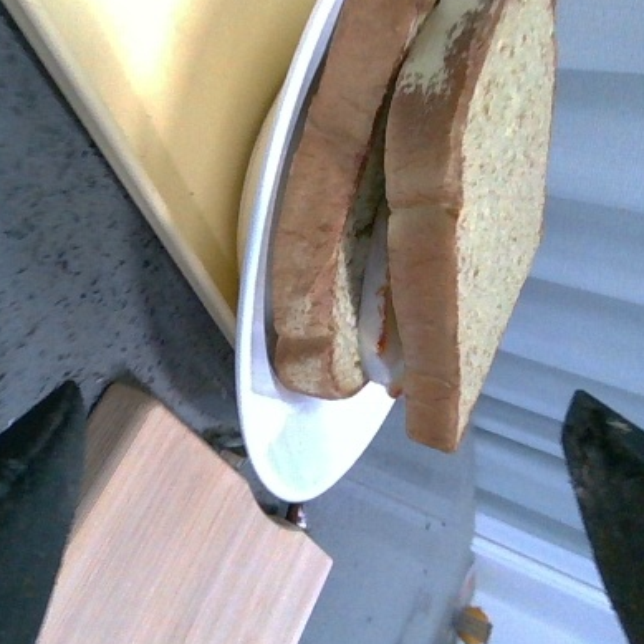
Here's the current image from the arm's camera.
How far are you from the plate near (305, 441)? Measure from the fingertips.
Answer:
4.8 inches
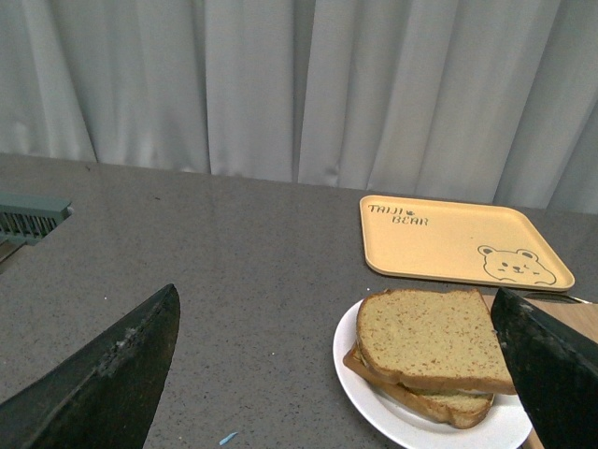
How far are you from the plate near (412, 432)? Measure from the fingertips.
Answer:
11.1 inches
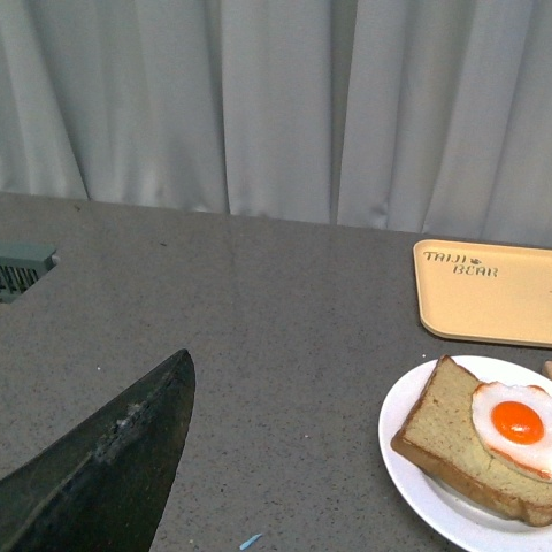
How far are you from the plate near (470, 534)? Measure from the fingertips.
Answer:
11.0 inches
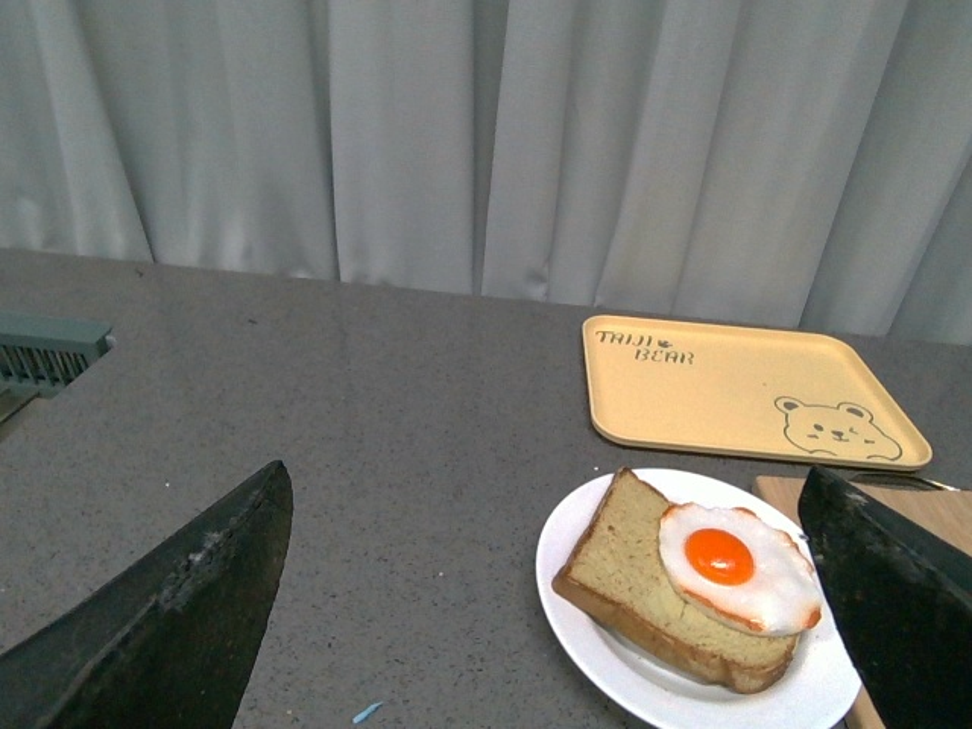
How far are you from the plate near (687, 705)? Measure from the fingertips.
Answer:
11.4 inches
